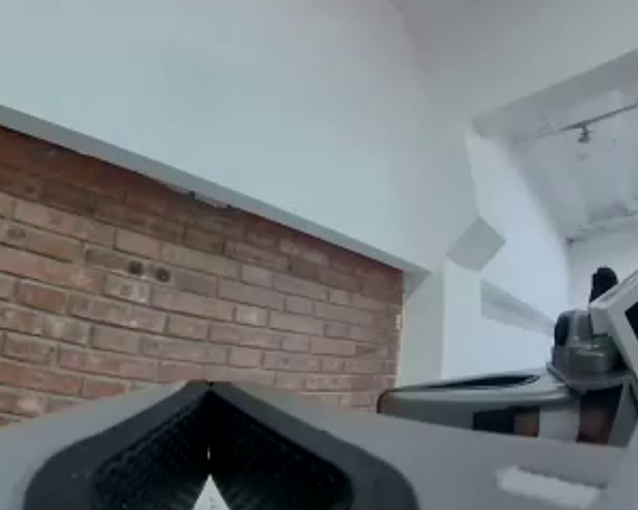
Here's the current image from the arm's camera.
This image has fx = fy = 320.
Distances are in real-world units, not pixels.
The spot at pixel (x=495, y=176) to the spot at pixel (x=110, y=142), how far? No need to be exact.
169 centimeters
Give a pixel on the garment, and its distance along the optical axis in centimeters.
not found
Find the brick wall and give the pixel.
(x=5, y=275)
